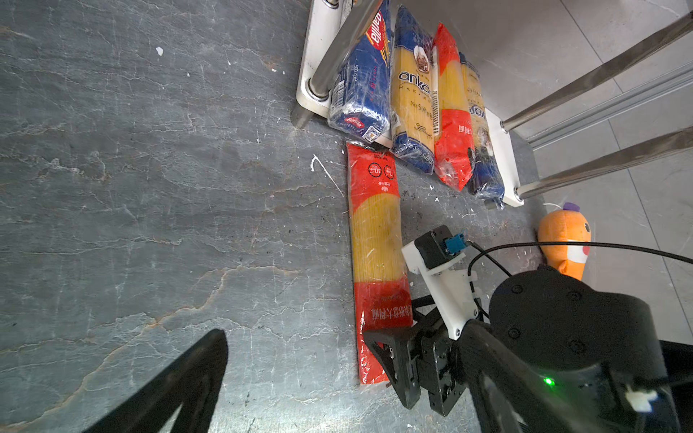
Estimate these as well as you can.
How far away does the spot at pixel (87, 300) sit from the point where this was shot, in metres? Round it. around 0.19 metres
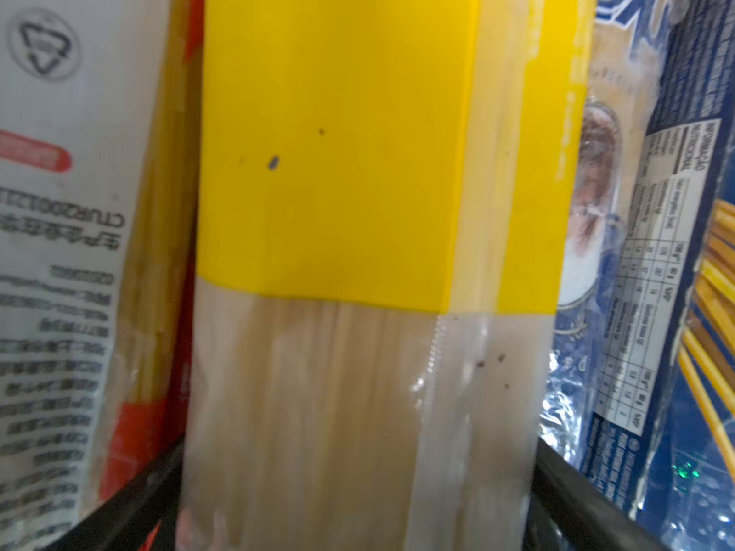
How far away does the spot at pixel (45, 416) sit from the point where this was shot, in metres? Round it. around 0.07 metres
